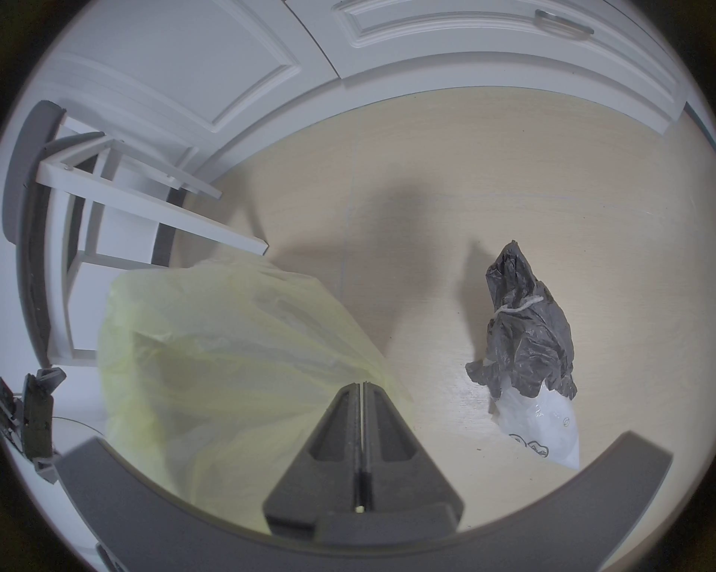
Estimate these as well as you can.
Say whether the surface at column 295, row 214 is located less than 20in from the camera that shot this. Yes or no?
Yes
For the surface at column 363, row 324 and the surface at column 309, row 179, which is farther from the camera? Answer in a sentence.
Between the surface at column 363, row 324 and the surface at column 309, row 179, the one lying at greater depth is the surface at column 309, row 179.
Looking at this photo, what's the depth of the surface at column 465, row 324? Answer in a sentence.
The surface at column 465, row 324 lies at roughly 8.3in from the camera.
From the camera's point of view, is the surface at column 279, row 239 or the surface at column 225, row 232 farther away? Answer in a sentence.
Of the surface at column 225, row 232 and the surface at column 279, row 239, the one with the larger depth is the surface at column 279, row 239.
How far away does the surface at column 461, row 339 sit from the point where this was shot? Answer in a sentence.
From the viewpoint of this photo, the surface at column 461, row 339 is 8.3in away.
